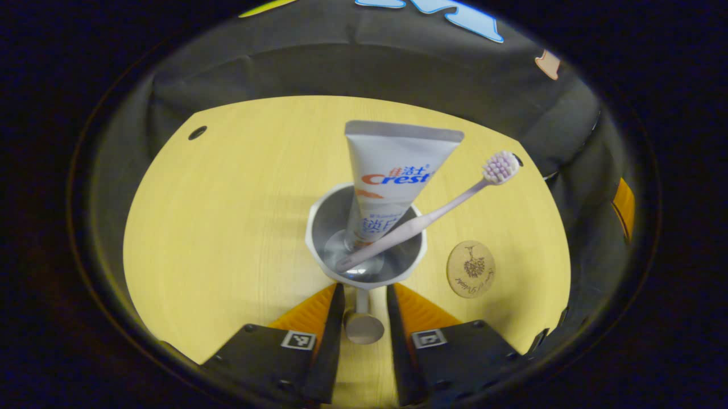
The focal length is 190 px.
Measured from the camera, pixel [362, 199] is 9.3 cm away.
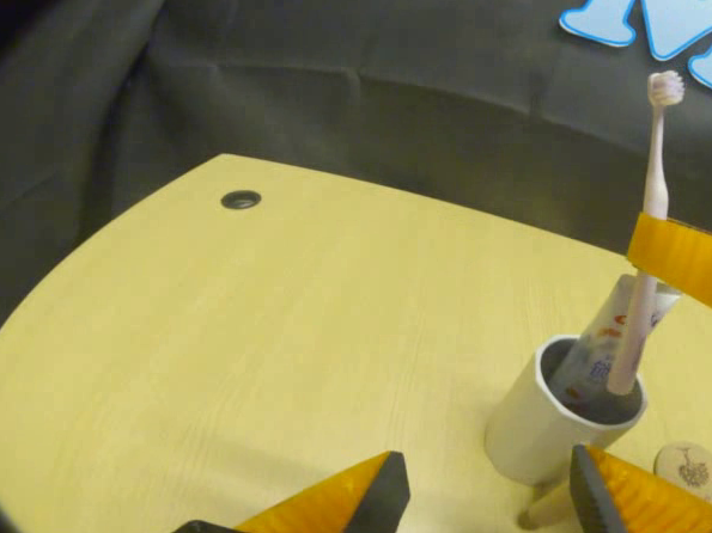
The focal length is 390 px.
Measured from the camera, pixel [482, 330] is 37.6 cm away.
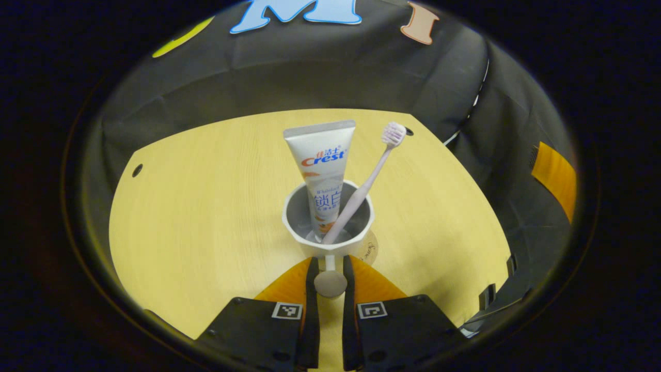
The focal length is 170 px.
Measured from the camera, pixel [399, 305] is 6.1 cm away.
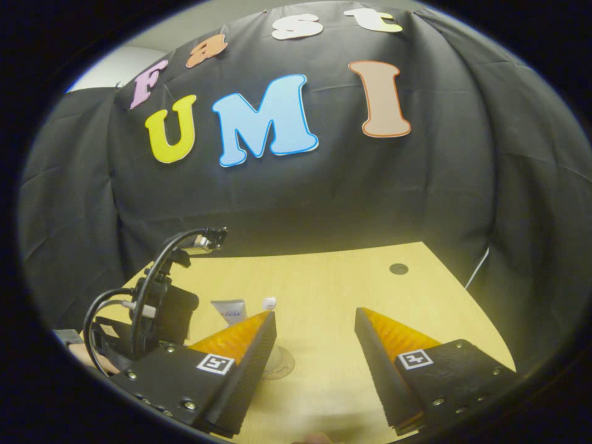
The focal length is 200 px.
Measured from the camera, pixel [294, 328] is 36.6 cm away.
